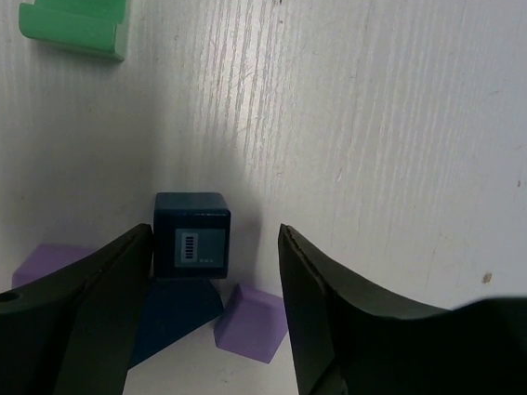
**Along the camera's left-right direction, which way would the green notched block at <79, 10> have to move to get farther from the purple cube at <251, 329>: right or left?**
Left

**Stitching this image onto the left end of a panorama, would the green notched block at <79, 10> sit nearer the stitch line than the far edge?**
No

